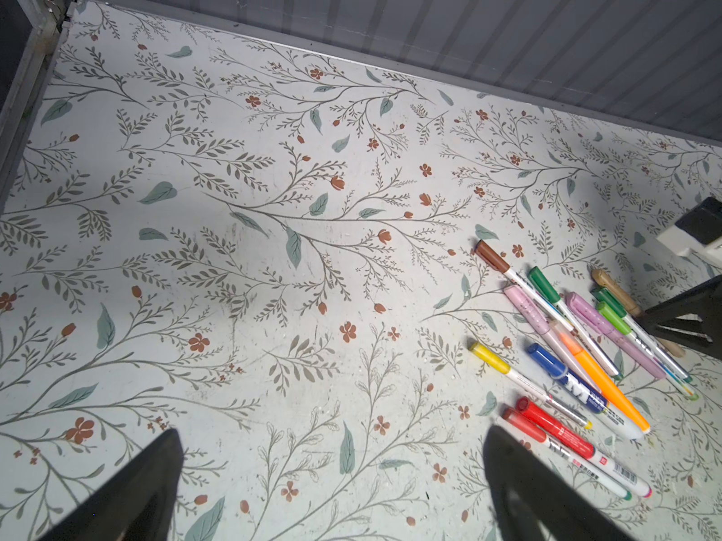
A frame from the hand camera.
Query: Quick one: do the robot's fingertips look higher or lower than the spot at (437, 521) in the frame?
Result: Higher.
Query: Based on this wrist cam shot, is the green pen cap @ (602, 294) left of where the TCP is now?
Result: No.
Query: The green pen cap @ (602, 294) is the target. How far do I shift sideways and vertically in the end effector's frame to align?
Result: 33.3 cm to the right / 10.0 cm down.
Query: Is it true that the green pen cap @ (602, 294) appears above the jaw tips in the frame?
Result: Yes.
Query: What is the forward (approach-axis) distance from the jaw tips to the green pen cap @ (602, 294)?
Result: About 25.0 cm.
